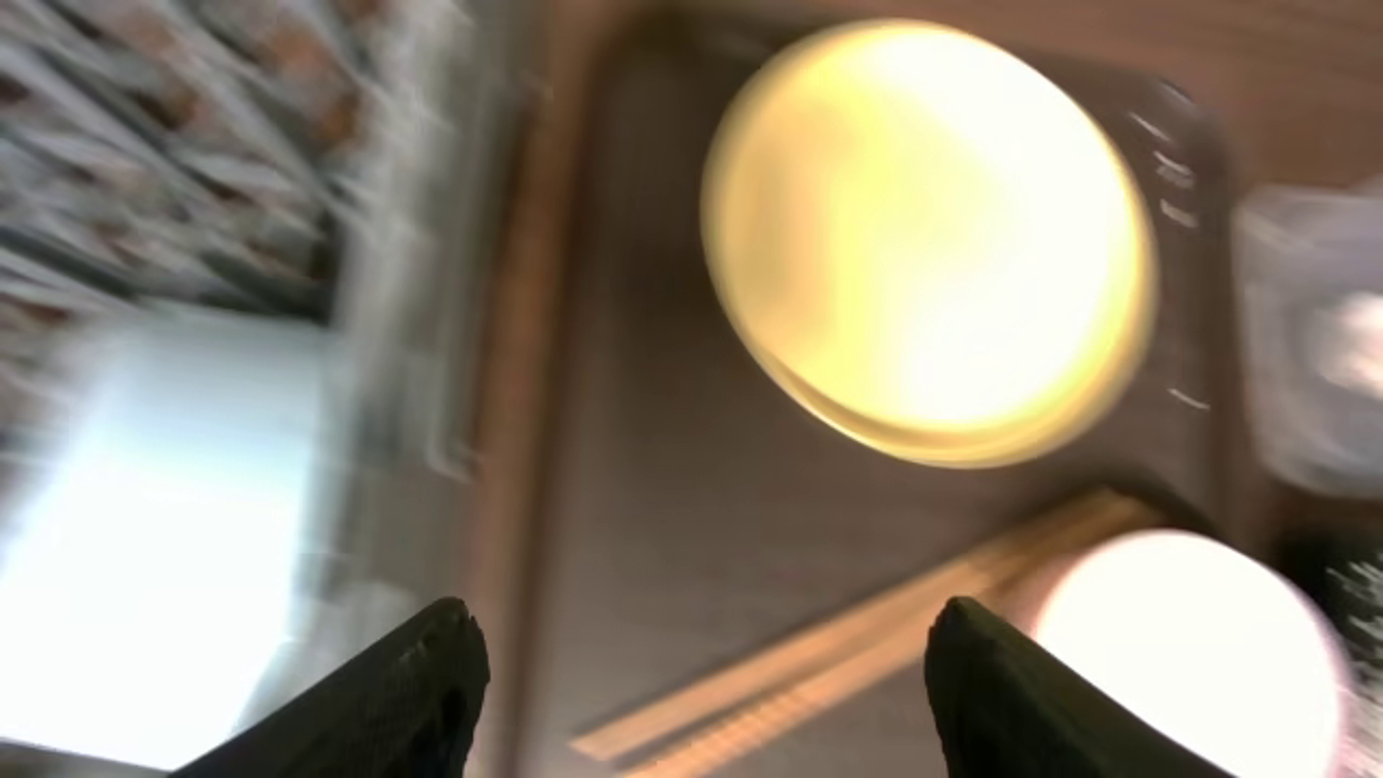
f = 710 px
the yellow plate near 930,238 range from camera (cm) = 30.3
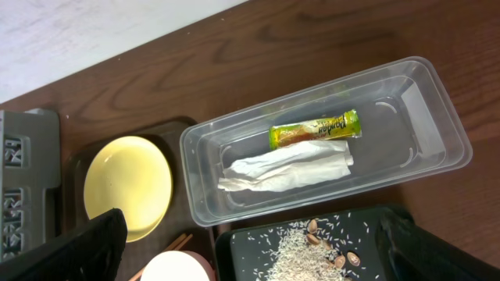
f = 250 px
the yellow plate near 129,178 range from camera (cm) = 47.2
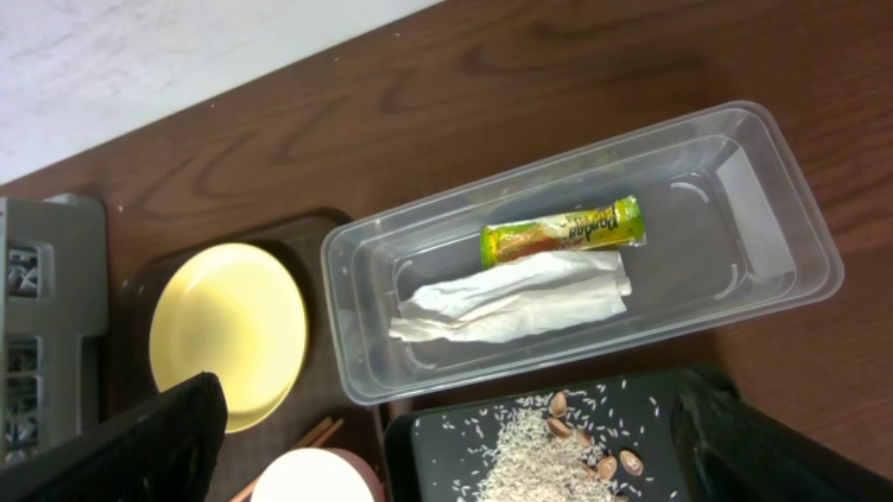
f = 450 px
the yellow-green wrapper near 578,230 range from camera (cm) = 36.6
